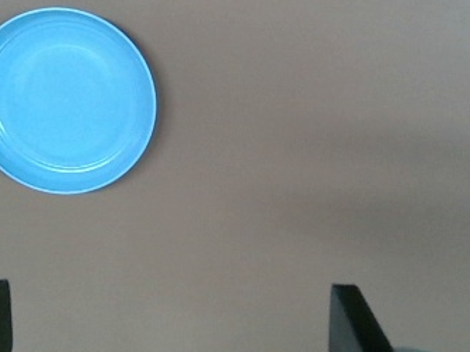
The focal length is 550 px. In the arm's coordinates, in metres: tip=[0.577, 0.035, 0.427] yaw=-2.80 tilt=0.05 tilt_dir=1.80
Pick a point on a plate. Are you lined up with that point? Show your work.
Plate: at (62, 100)
Where the gripper would land: (199, 87)
Error right in the image ≈ -0.146 m
Error up in the image ≈ -0.010 m
Image right, in the arm's axes = (cos(yaw), sin(yaw)) = (cos(-2.80), sin(-2.80)) = (-0.942, -0.335)
Image up, in the arm's axes = (-sin(yaw), cos(yaw)) = (0.335, -0.942)
Move = error right * image right + error up * image up = -0.146 * (-0.942, -0.335) + (-0.010) * (0.335, -0.942) = (0.134, 0.058) m
Goal = tip + move = (0.577, 0.035) + (0.134, 0.058) = (0.711, 0.093) m
Distance to move = sqrt(0.134^2 + 0.058^2) = 0.146 m
Lined up (within 0.02 m)? 0.146 >= 0.02, so no
